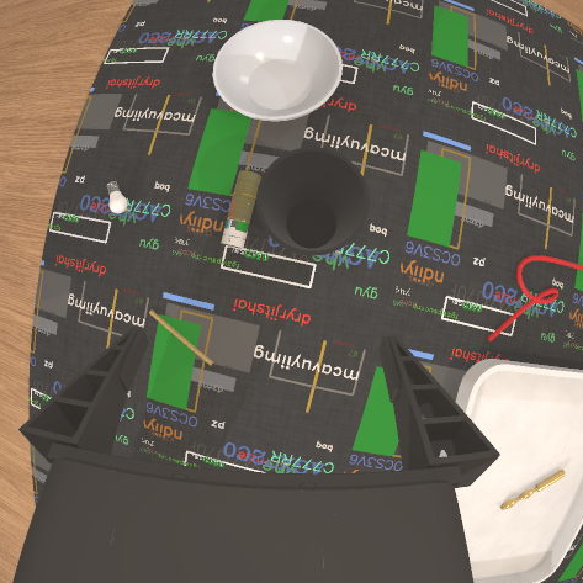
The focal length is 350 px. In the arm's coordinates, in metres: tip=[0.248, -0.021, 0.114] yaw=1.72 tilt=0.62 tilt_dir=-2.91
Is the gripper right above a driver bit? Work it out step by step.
Driver bit: at (181, 338)
Spot straight below the gripper: (287, 309)
Offset right in the image ≈ -0.101 m
Offset up in the image ≈ -0.031 m
Image right, in the arm's axes = (cos(yaw), sin(yaw)) = (cos(1.72), sin(1.72)) = (-0.149, 0.989)
Image up, in the arm's axes = (-sin(yaw), cos(yaw)) = (-0.989, -0.149)
Move = offset right × image right + offset up × image up = -0.101 × (-0.149, 0.989) + (-0.031) × (-0.989, -0.149) = (0.046, -0.095) m
Goal = tip + move = (0.248, -0.021) + (0.046, -0.095) = (0.294, -0.116) m
Length of the move = √(0.046² + (-0.095)²) = 0.106 m
Lined up (within 0.02 m)? 0.106 ≥ 0.02, so no
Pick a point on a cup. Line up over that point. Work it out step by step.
Cup: at (312, 201)
Spot straight below the gripper: (287, 309)
Offset right in the image ≈ 0.020 m
Offset up in the image ≈ 0.101 m
Image right, in the arm's axes = (cos(yaw), sin(yaw)) = (cos(1.72), sin(1.72)) = (-0.149, 0.989)
Image up, in the arm's axes = (-sin(yaw), cos(yaw)) = (-0.989, -0.149)
Move = offset right × image right + offset up × image up = 0.020 × (-0.149, 0.989) + 0.101 × (-0.989, -0.149) = (-0.103, 0.005) m
Goal = tip + move = (0.248, -0.021) + (-0.103, 0.005) = (0.145, -0.016) m
Length of the move = √((-0.103)² + 0.005²) = 0.103 m
Lined up before the move (within 0.02 m)? 0.103 ≥ 0.02, so no
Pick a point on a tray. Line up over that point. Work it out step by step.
Tray: at (533, 452)
Spot straight below the gripper: (287, 309)
Offset right in the image ≈ 0.291 m
Offset up in the image ≈ -0.160 m
Image right, in the arm's axes = (cos(yaw), sin(yaw)) = (cos(1.72), sin(1.72)) = (-0.149, 0.989)
Image up, in the arm's axes = (-sin(yaw), cos(yaw)) = (-0.989, -0.149)
Move = offset right × image right + offset up × image up = 0.291 × (-0.149, 0.989) + (-0.160) × (-0.989, -0.149) = (0.115, 0.312) m
Goal = tip + move = (0.248, -0.021) + (0.115, 0.312) = (0.363, 0.291) m
Length of the move = √(0.115² + 0.312²) = 0.333 m
Lined up before the move (within 0.02 m)? 0.333 ≥ 0.02, so no
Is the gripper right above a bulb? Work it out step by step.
Bulb: at (116, 199)
Spot straight below the gripper: (287, 309)
Offset right in the image ≈ -0.172 m
Offset up in the image ≈ 0.105 m
Image right, in the arm's axes = (cos(yaw), sin(yaw)) = (cos(1.72), sin(1.72)) = (-0.149, 0.989)
Image up, in the arm's axes = (-sin(yaw), cos(yaw)) = (-0.989, -0.149)
Move = offset right × image right + offset up × image up = -0.172 × (-0.149, 0.989) + 0.105 × (-0.989, -0.149) = (-0.078, -0.186) m
Goal = tip + move = (0.248, -0.021) + (-0.078, -0.186) = (0.170, -0.207) m
Length of the move = √((-0.078)² + (-0.186)²) = 0.202 m
Lined up (within 0.02 m)? 0.202 ≥ 0.02, so no
